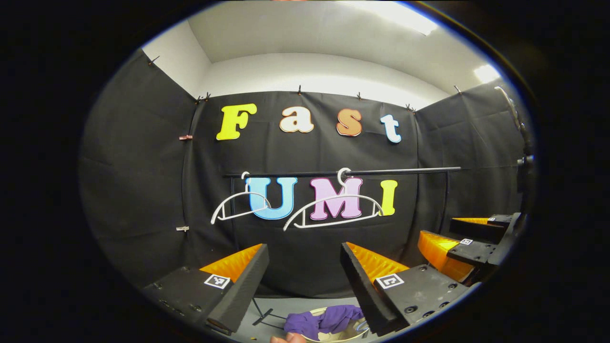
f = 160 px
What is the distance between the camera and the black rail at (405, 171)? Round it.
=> 16 in.
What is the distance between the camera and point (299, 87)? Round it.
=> 41 in.
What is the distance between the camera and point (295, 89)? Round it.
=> 42 in.
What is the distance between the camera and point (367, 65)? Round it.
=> 44 in.
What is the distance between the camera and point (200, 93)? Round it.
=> 40 in.
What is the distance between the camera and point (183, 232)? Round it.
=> 30 in.
